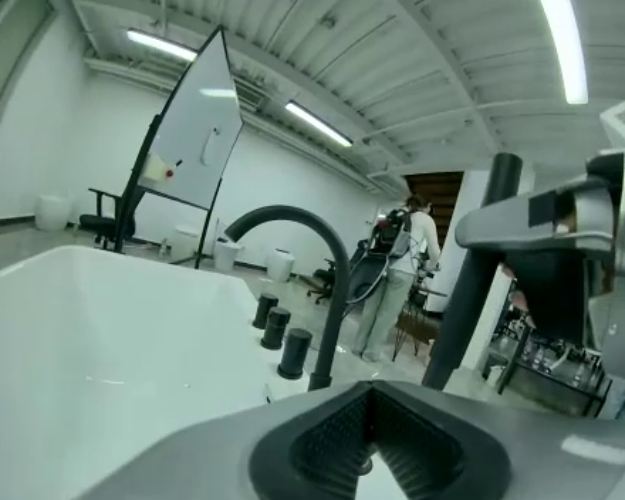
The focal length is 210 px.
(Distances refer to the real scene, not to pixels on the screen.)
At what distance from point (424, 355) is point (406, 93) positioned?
3085 mm

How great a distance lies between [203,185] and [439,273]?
298.4 centimetres

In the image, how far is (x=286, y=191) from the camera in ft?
14.037

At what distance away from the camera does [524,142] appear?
68.45 inches

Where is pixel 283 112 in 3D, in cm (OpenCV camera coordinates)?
(-59.4, -240.7, 362.3)

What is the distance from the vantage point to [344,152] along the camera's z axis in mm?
4246

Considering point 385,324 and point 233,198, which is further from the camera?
point 233,198

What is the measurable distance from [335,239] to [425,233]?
1.425 m

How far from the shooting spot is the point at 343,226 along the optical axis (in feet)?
16.059

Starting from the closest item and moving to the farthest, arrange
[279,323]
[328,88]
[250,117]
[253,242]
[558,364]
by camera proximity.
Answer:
[279,323] → [558,364] → [328,88] → [250,117] → [253,242]

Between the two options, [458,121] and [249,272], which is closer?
[458,121]

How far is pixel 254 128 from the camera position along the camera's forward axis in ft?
12.536

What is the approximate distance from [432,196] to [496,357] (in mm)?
3244

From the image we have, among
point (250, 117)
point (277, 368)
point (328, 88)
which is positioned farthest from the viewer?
point (250, 117)

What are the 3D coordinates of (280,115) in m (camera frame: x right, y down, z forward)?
(-0.660, -2.432, 3.753)

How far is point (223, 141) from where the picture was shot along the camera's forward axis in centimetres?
171.9

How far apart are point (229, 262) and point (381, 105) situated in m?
3.160

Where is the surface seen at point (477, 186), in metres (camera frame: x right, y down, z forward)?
(2.347, -1.022, 2.532)

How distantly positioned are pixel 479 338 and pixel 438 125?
280.5cm

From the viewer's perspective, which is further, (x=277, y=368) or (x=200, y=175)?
(x=200, y=175)

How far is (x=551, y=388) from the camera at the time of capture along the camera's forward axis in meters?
1.020

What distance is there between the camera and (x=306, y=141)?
3.974 meters

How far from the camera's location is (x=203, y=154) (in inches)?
56.75
